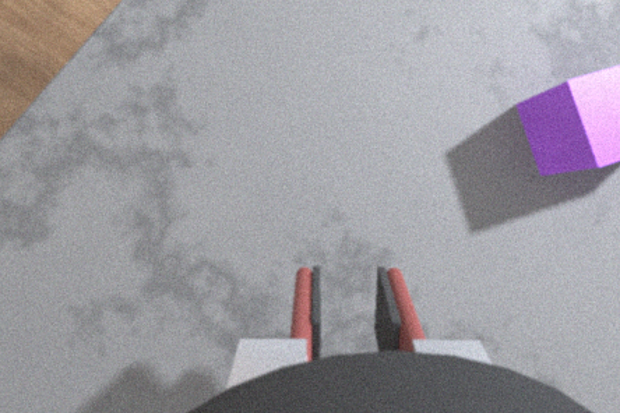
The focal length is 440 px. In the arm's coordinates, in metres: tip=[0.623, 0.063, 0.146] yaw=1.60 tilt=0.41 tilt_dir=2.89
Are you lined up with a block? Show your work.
Block: at (617, 113)
Spot straight below the gripper: (327, 278)
Offset right in the picture ≈ 0.109 m
Offset up in the picture ≈ 0.067 m
Picture right, in the arm's axes = (cos(yaw), sin(yaw)) = (cos(1.60), sin(1.60)) = (-0.029, 1.000)
Picture up, in the arm's axes = (-sin(yaw), cos(yaw)) = (-1.000, -0.029)
Move = offset right * picture right + offset up * picture up = 0.109 * (-0.029, 1.000) + 0.067 * (-1.000, -0.029) = (-0.070, 0.107) m
New position = tip + move = (0.623, 0.063) + (-0.070, 0.107) = (0.553, 0.170) m
Distance to move = sqrt((-0.070)^2 + 0.107^2) = 0.128 m
Lined up (within 0.02 m)? 0.128 >= 0.02, so no
